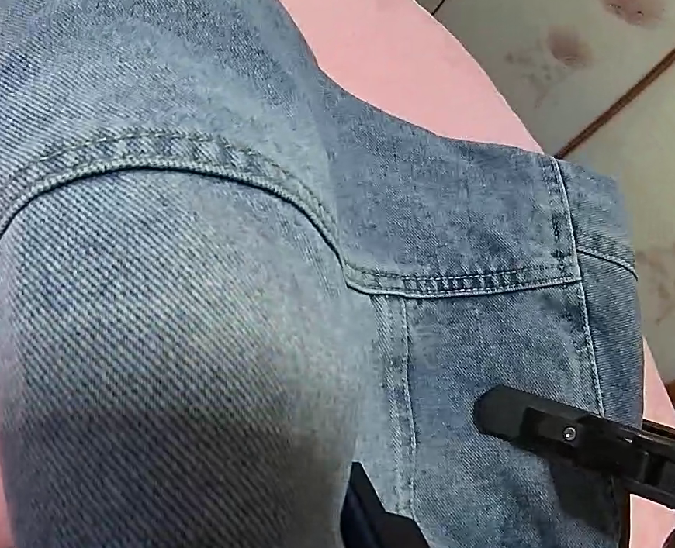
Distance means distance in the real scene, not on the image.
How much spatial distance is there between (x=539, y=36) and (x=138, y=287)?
151.3 cm

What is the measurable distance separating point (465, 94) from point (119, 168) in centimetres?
68.8

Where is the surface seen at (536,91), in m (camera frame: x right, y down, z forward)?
(0.613, -0.549, 1.268)

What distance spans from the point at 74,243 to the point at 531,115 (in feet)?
4.799

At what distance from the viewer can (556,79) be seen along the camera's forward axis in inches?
47.37

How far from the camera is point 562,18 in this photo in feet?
3.733

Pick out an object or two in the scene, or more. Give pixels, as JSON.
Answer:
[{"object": "denim jacket", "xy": [164, 308]}, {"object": "blue denim garment", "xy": [164, 261]}]

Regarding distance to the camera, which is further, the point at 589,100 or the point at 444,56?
the point at 589,100

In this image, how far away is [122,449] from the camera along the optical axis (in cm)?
5.6

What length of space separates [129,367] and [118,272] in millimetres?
15

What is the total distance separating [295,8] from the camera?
54.1cm

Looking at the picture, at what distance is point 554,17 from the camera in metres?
1.160

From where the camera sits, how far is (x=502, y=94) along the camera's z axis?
1362mm

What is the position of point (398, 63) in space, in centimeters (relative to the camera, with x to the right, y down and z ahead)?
(9.3, -28.2, 59.6)

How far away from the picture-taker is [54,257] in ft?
0.209

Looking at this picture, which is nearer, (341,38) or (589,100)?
(341,38)

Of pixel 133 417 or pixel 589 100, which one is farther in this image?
pixel 589 100

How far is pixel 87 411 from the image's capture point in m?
0.056
